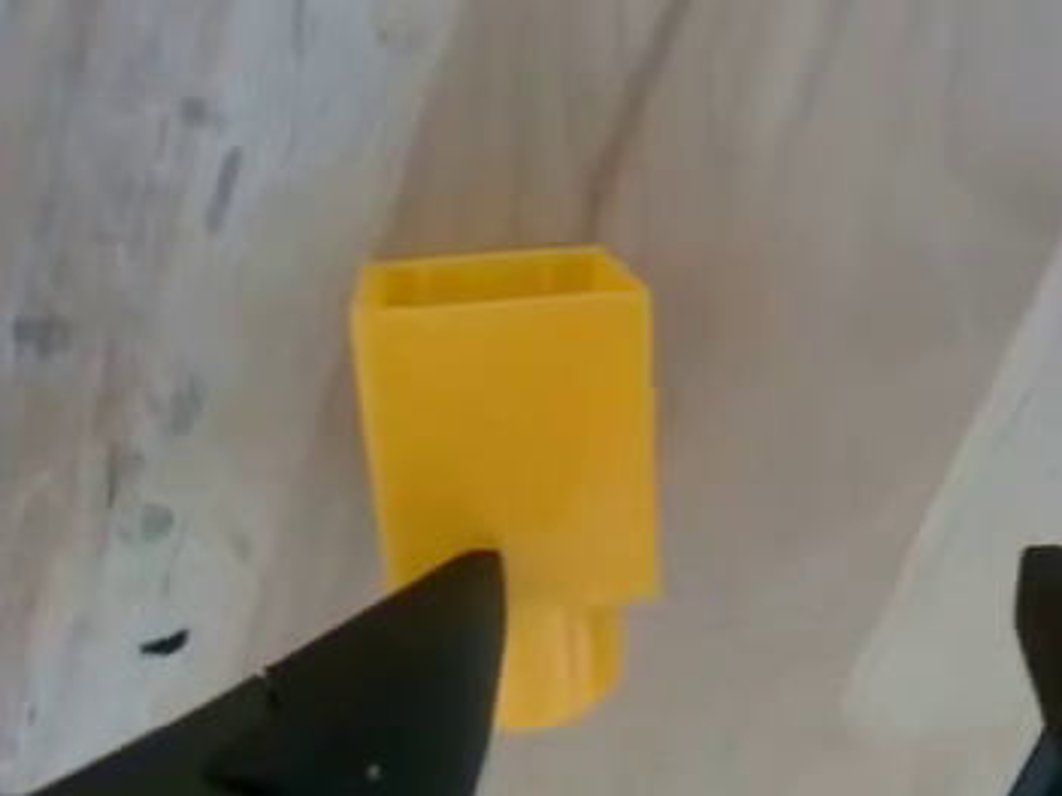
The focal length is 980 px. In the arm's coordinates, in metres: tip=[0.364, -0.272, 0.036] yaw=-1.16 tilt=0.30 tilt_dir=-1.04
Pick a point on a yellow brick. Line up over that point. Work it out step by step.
Yellow brick: at (509, 476)
Where the gripper would land: (657, 463)
Error right in the image ≈ -0.025 m
Error up in the image ≈ 0.013 m
Image right, in the arm's axes = (cos(yaw), sin(yaw)) = (cos(-1.16), sin(-1.16)) = (0.399, -0.917)
Image up, in the arm's axes = (-sin(yaw), cos(yaw)) = (0.917, 0.399)
Move = error right * image right + error up * image up = -0.025 * (0.399, -0.917) + 0.013 * (0.917, 0.399) = (0.002, 0.028) m
Goal = tip + move = (0.364, -0.272) + (0.002, 0.028) = (0.366, -0.244) m
Distance to move = sqrt(0.002^2 + 0.028^2) = 0.028 m
Lined up before moving (within 0.02 m)? 0.028 >= 0.02, so no
